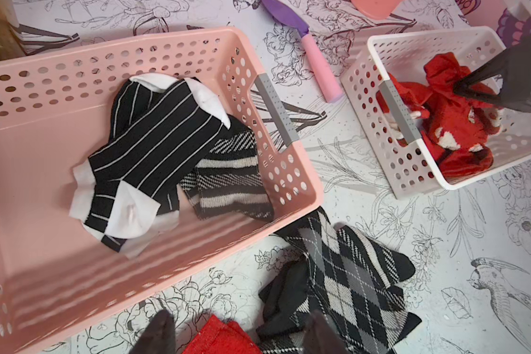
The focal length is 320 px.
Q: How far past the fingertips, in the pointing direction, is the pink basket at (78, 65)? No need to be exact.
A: 24 centimeters
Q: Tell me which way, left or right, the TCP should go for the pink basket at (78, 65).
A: Left
